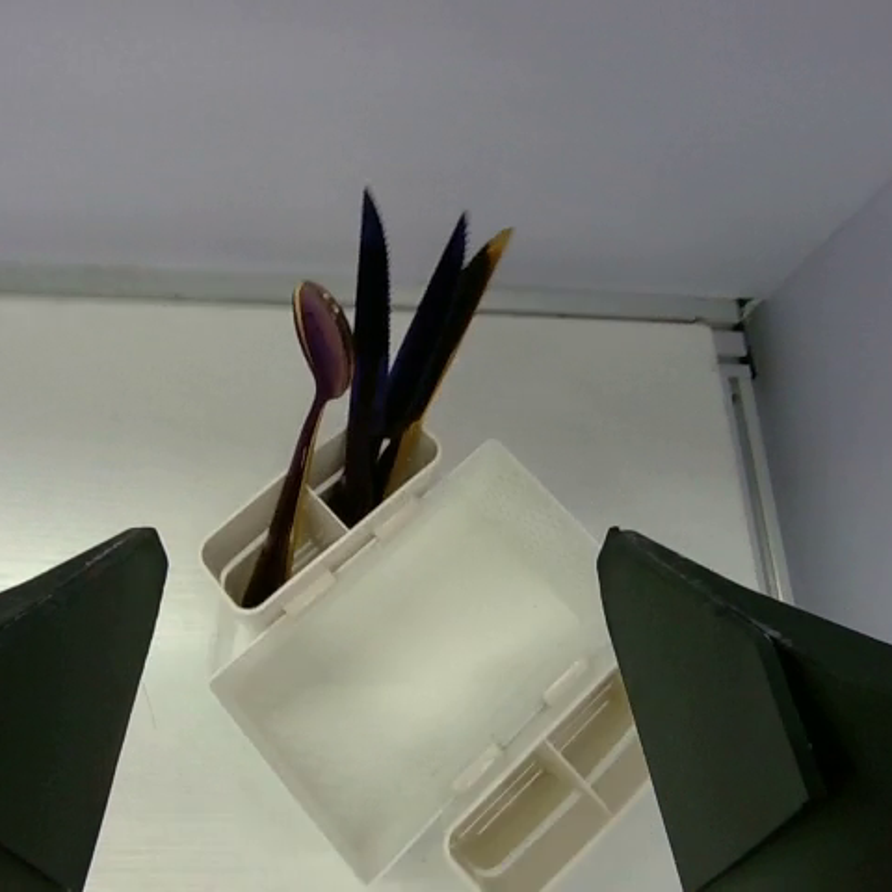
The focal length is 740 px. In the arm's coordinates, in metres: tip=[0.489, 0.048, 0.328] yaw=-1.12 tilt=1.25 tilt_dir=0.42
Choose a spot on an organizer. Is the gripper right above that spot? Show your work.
Organizer: at (426, 686)
Where the gripper would land: (337, 678)
Offset right in the picture ≈ 0.055 m
Offset up in the picture ≈ -0.004 m
Picture right, in the arm's axes = (cos(yaw), sin(yaw)) = (cos(-1.12), sin(-1.12)) = (0.436, -0.900)
Picture up, in the arm's axes = (-sin(yaw), cos(yaw)) = (0.900, 0.436)
Move = offset right × picture right + offset up × picture up = 0.055 × (0.436, -0.900) + (-0.004) × (0.900, 0.436) = (0.020, -0.051) m
New position = tip + move = (0.489, 0.048) + (0.020, -0.051) = (0.509, -0.003) m
Length of the move = √(0.020² + (-0.051)²) = 0.055 m
Lined up (within 0.02 m)? 0.055 ≥ 0.02, so no
